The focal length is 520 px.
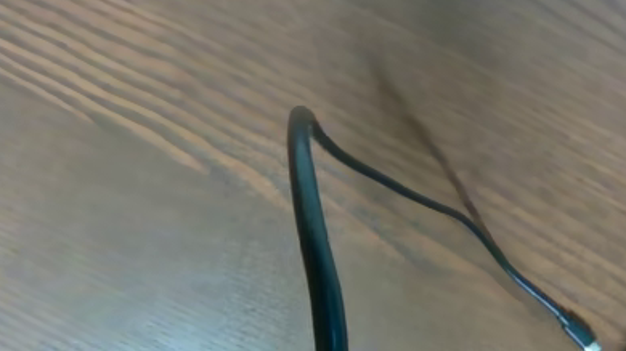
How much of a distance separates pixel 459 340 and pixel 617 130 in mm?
178

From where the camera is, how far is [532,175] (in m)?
0.339

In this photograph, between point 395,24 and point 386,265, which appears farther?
point 395,24

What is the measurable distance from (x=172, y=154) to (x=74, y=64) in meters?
0.085

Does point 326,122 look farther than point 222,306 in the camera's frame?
Yes

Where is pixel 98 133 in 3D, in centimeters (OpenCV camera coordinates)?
(-13.3, -2.5, 33.2)

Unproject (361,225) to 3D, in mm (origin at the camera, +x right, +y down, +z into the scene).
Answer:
(31, 32, 328)

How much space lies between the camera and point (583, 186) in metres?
0.339

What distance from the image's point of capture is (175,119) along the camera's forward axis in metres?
0.335

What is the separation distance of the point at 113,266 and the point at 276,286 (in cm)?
10.0

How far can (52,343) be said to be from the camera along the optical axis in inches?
12.13

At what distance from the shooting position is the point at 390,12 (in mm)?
354

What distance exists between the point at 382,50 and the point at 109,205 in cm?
20.0

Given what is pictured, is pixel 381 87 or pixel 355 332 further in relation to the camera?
pixel 381 87

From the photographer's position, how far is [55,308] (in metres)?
0.312

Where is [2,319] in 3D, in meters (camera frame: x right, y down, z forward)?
(-0.186, 0.087, 0.309)

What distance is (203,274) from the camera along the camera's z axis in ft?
1.046

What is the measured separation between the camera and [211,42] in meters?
0.345

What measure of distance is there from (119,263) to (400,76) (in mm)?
214

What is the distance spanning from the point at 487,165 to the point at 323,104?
0.373 feet

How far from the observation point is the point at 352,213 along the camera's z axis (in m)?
0.329
